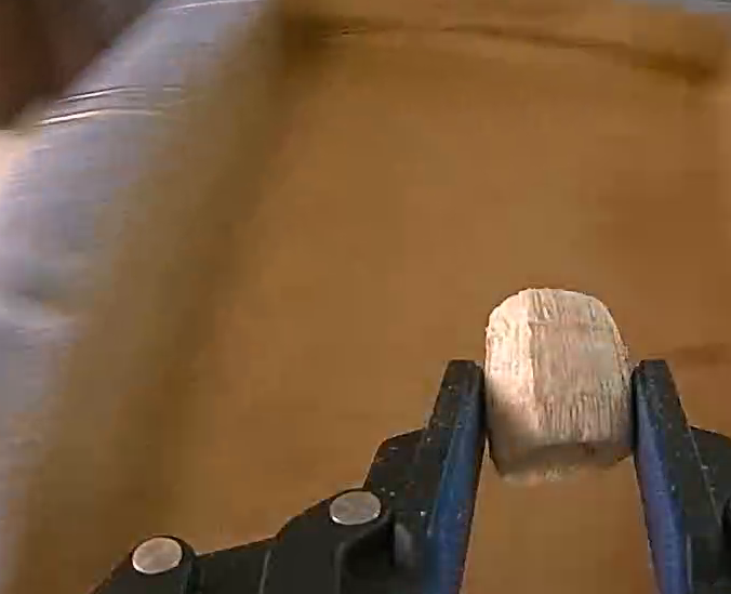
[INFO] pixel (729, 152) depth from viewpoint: 23 cm
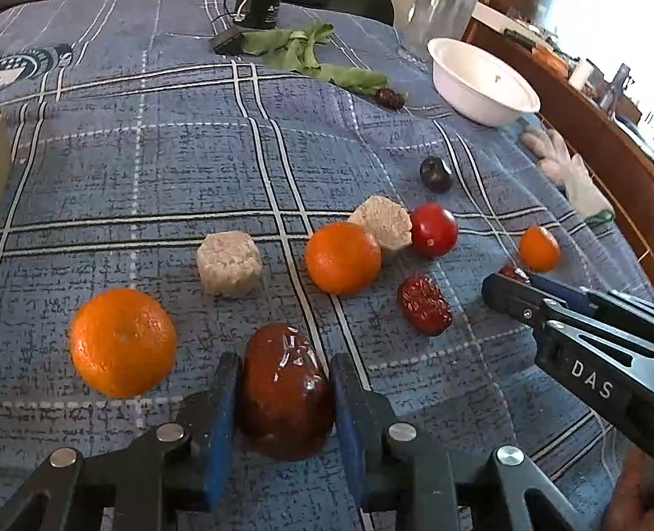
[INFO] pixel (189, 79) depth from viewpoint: 23 cm
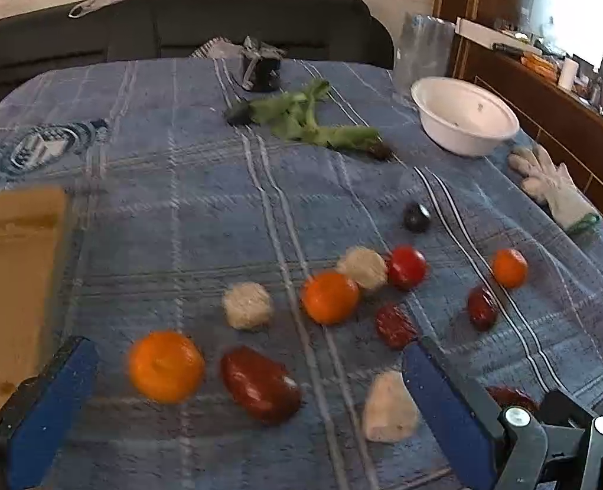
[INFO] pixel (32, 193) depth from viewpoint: 21 cm
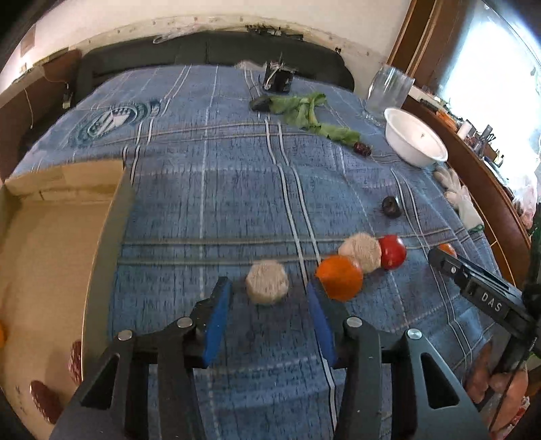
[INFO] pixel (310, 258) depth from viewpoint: 15 cm
